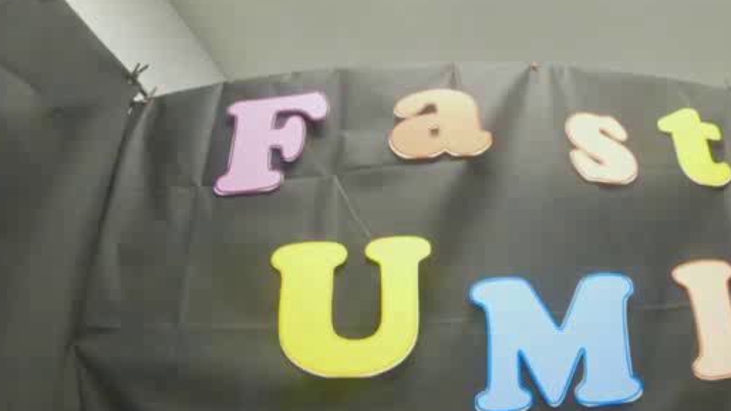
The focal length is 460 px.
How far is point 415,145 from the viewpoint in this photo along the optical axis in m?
1.22

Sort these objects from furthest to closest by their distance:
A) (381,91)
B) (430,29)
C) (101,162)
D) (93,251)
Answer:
1. (430,29)
2. (381,91)
3. (101,162)
4. (93,251)

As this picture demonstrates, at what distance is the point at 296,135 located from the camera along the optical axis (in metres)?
1.29

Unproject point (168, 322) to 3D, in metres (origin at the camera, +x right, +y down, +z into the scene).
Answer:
(-0.475, 0.291, 0.980)

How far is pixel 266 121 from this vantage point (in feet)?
4.40

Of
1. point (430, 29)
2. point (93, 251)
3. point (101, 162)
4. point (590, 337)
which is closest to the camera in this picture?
point (590, 337)

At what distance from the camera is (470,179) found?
1129mm

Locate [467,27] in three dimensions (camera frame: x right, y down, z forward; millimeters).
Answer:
(548, -1199, 2418)

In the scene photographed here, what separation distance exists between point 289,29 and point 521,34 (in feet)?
4.38

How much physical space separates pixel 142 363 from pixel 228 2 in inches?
94.52

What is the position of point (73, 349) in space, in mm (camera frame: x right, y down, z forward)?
(-714, 339, 881)

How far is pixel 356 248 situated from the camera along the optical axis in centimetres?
105.8

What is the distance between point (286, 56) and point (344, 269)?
2.21 meters

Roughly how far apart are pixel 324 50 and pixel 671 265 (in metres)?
2.39

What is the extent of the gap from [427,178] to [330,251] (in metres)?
0.32

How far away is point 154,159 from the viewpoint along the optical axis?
50.49 inches

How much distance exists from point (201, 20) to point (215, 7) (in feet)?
0.48

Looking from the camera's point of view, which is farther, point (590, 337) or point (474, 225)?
point (474, 225)

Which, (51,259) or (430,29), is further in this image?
(430,29)

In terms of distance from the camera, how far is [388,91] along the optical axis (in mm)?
1366

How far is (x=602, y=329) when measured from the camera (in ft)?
2.83

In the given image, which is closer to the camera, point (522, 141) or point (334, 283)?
point (334, 283)

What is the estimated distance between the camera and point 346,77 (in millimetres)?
1436
